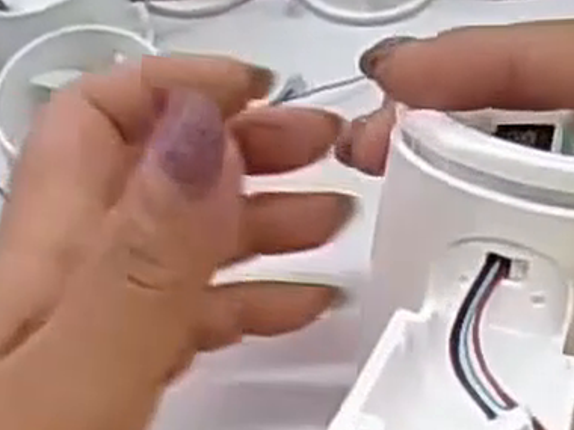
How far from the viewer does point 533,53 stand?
20.6 cm

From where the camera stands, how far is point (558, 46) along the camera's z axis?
207 millimetres

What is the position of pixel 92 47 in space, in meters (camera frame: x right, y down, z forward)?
(-0.057, -0.050, 0.346)

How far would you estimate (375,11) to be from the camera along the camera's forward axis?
386 millimetres

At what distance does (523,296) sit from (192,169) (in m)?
0.064

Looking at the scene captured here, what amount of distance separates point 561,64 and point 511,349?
0.053m

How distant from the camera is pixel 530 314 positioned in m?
0.204

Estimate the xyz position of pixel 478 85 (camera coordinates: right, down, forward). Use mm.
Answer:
(35, -24, 207)

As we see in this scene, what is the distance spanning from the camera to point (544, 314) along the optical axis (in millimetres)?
204

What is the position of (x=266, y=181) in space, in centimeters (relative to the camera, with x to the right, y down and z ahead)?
(-0.5, -0.8, 28.3)

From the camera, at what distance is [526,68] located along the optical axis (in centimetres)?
20.6

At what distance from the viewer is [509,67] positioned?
0.206 meters

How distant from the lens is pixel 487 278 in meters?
0.203

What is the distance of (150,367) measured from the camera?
0.201 meters
